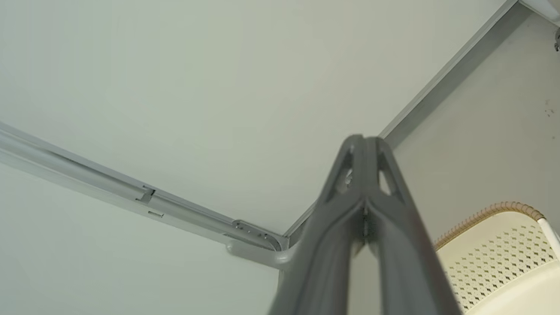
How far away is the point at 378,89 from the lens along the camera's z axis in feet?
2.740

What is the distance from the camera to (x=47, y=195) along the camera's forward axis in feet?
2.975

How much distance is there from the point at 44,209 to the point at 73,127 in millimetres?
206

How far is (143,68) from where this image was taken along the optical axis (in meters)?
0.863

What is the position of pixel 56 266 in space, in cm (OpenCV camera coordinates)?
(-42.7, 20.8, 82.2)

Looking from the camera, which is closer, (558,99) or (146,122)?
(558,99)

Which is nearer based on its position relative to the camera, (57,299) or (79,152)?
(57,299)

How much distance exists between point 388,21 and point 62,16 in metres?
0.667

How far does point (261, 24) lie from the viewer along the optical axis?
2.523 feet

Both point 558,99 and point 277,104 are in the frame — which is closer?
point 558,99

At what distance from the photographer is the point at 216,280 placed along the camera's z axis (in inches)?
38.26

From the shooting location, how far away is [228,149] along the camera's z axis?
3.246 feet

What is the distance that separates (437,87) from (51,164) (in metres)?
0.957

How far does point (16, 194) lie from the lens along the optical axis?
34.47 inches

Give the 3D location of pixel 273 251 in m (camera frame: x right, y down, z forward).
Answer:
(-0.011, 0.257, 1.071)

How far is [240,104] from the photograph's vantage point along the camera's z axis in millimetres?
899

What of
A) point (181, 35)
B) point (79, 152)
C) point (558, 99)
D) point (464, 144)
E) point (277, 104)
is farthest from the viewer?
point (79, 152)

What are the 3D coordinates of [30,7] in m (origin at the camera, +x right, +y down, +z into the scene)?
(-0.494, -0.302, 0.793)

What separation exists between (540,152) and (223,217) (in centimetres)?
85.2

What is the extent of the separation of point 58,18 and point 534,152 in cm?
95.0

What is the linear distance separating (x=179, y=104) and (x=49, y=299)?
44.5 centimetres

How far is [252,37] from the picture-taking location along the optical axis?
0.789m

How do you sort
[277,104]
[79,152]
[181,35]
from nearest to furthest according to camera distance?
[181,35] → [277,104] → [79,152]
